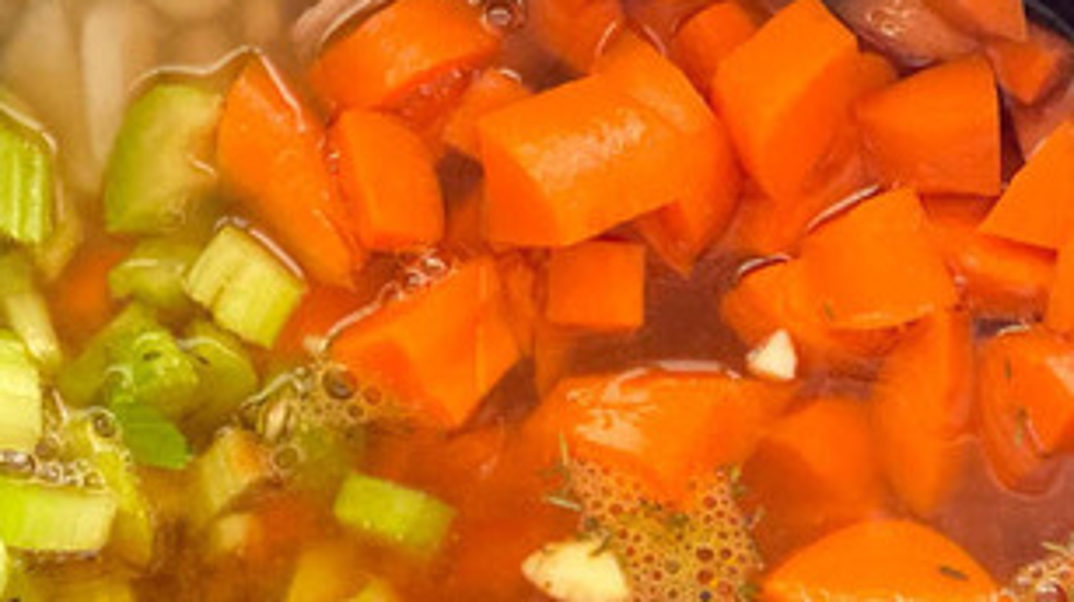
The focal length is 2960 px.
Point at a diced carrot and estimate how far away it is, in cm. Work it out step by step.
Pixel: (659, 425)
Edge pixels: (530, 428), (771, 421)
Span in pixels = √((771 - 530)² + (428 - 421)²) = 241 px
True span ≈ 3.2 cm
Depth = focal length · true span / span in pixels = 2960 · 3.2 / 241 = 39.3 cm
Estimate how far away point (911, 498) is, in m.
0.402
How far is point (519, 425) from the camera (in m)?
0.403
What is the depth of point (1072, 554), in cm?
40.1
